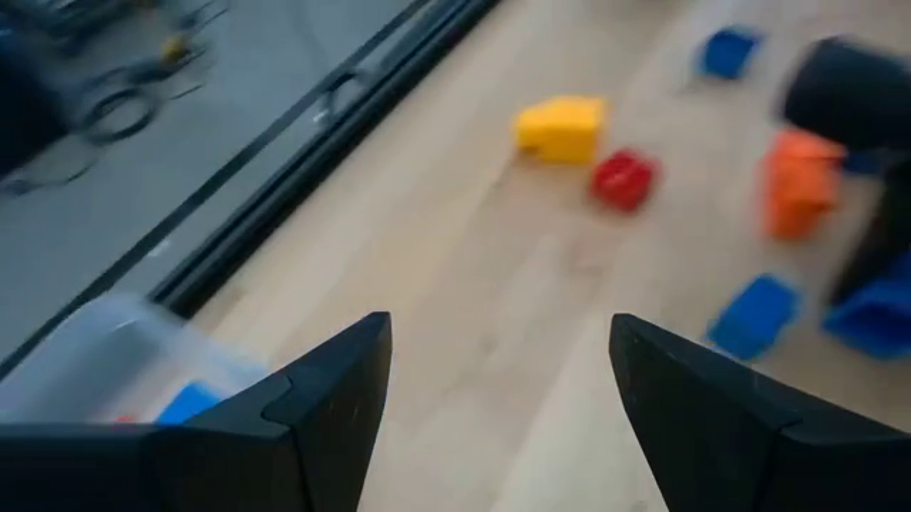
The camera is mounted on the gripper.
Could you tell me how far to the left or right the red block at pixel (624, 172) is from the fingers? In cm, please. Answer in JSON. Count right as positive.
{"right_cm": 9.3}
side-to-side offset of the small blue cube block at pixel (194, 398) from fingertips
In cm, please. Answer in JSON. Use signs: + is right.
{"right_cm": -13.2}
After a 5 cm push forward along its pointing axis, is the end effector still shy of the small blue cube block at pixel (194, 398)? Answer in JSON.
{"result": true}
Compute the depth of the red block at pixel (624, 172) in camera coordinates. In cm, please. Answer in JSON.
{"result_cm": 28.9}
